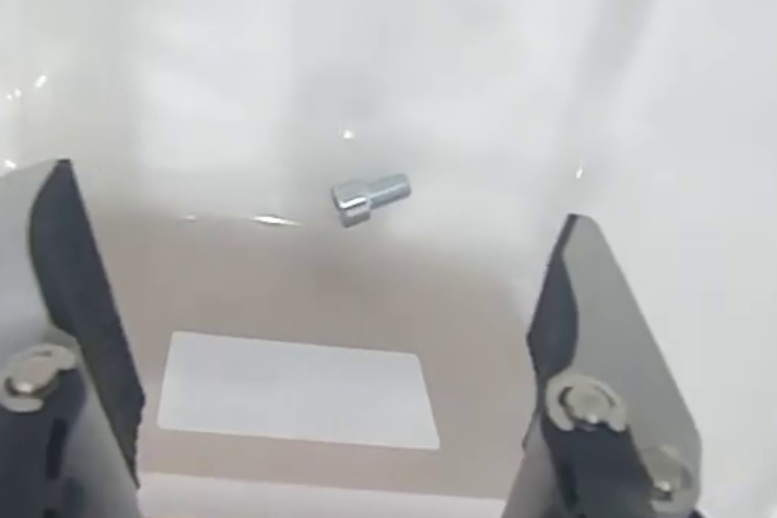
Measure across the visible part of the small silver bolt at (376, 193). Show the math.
Real size ≈ 2.3 cm
Edge pixels: (336, 209), (409, 182)
Size in pixels = sqrt((409 - 336)^2 + (209 - 182)^2) = 78 px
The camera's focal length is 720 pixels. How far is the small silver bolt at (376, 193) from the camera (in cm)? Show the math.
Distance = focal length * real size / size in pixels = 720 * 2.3 / 78 = 21.2 cm
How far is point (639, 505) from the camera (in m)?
0.080
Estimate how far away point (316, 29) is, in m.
0.189
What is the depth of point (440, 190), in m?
0.213
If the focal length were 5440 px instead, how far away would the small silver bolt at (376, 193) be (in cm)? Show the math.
Distance = focal length * real size / size in pixels = 5440 * 2.3 / 78 = 160.4 cm
